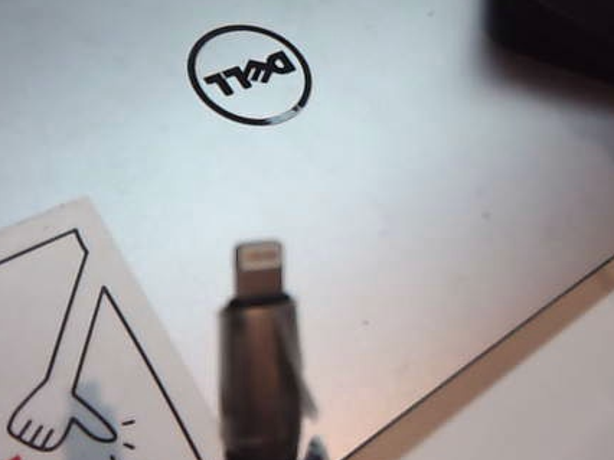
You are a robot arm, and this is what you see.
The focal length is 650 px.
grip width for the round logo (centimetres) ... 4.0
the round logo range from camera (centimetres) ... 21.4
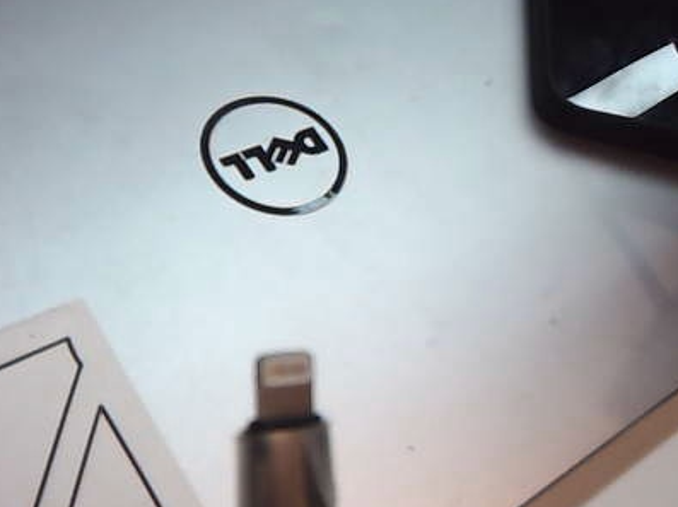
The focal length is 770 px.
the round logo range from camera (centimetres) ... 21.4
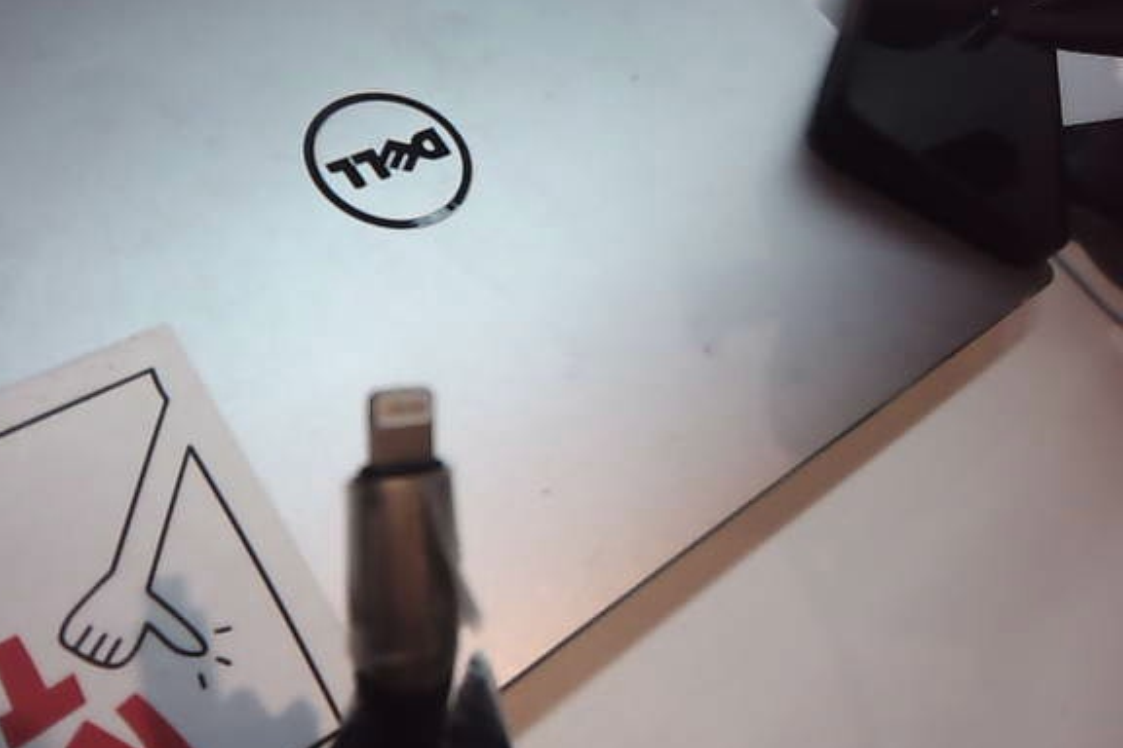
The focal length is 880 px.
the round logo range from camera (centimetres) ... 21.3
